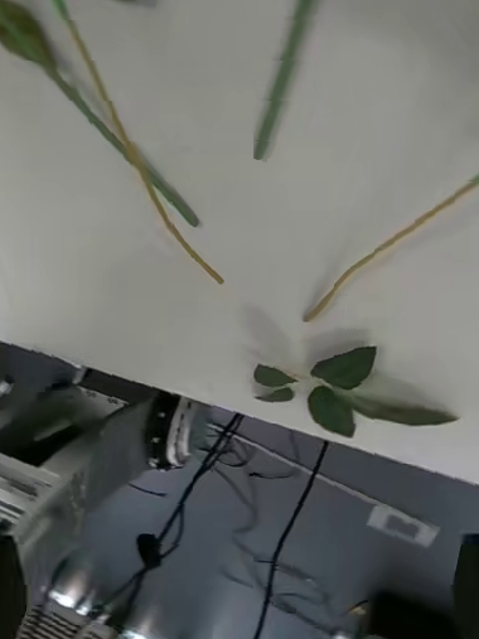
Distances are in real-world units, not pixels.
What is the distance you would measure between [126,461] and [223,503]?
1610 mm

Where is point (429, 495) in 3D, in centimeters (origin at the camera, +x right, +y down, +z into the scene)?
(62.5, 58.2, 166.2)

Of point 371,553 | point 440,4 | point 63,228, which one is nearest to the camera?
point 440,4

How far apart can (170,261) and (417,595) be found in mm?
2206

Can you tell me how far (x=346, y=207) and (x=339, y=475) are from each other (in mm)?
1629

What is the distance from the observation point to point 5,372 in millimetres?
2170

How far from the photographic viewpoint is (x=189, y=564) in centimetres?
260.6

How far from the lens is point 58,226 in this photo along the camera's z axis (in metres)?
0.39

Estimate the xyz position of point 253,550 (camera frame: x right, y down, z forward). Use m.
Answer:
(0.064, 1.042, 2.266)

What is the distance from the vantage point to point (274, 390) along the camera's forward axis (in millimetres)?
411

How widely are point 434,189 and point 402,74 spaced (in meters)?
0.06

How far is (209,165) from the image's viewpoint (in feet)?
0.99

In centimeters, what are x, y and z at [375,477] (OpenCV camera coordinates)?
(45.8, 53.3, 170.2)

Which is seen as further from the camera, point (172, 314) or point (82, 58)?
point (172, 314)

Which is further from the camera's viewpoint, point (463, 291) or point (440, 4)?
point (463, 291)

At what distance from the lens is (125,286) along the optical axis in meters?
0.40

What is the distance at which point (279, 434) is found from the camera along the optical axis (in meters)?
1.69

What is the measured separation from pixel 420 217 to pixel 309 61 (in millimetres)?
101

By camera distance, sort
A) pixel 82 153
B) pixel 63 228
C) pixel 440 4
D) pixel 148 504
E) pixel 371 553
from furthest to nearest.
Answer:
pixel 148 504 → pixel 371 553 → pixel 63 228 → pixel 82 153 → pixel 440 4

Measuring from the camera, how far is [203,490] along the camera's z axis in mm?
2091

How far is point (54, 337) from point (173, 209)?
228 mm

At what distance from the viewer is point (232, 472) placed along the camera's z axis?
1.92m
